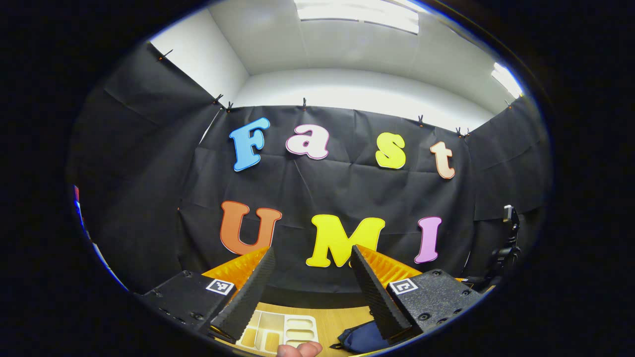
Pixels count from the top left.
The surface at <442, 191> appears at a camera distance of 25.7 in.
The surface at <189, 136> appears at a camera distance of 23.9 in.
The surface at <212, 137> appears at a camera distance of 28.6 in.
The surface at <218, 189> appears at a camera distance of 25.7 in.
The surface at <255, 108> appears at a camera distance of 32.8 in.
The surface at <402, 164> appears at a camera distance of 27.8 in.
